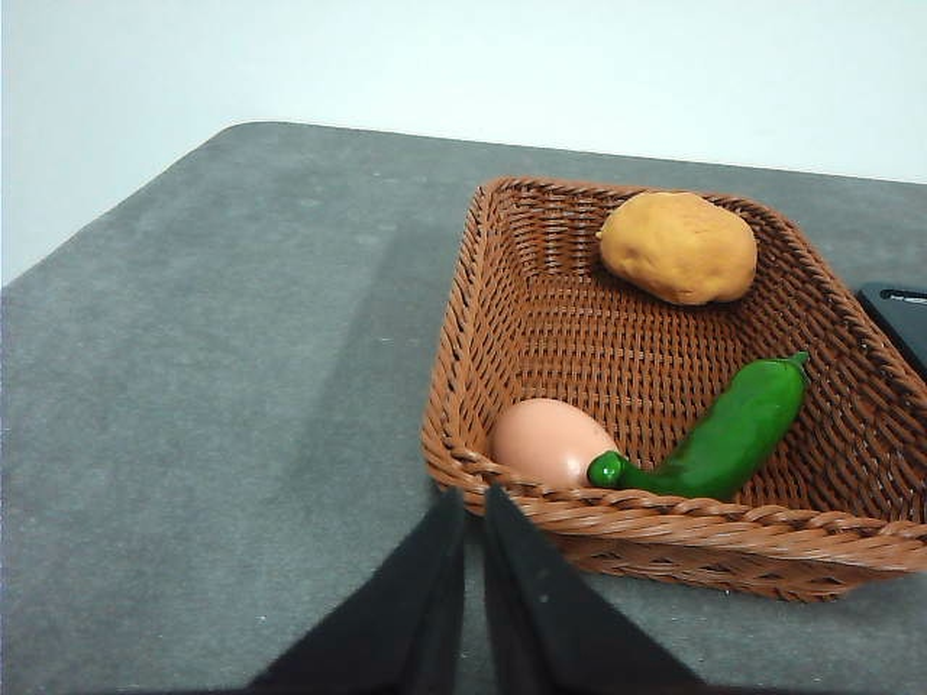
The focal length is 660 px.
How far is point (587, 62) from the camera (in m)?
0.664
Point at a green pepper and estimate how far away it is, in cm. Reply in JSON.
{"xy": [724, 432], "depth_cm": 27.2}
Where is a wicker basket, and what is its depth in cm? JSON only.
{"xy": [507, 277], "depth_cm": 38.6}
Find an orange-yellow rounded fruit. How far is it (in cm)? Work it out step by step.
Location: (677, 246)
Opposite edges: (610, 213), (751, 283)
Size in the image = sqrt((751 - 610)^2 + (283 - 213)^2) = 157 px
True size: about 9.2 cm
Depth = focal length * true size / size in the image = 660 * 9.2 / 157 = 38.7 cm
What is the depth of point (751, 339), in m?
0.376
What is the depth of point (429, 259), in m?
0.464
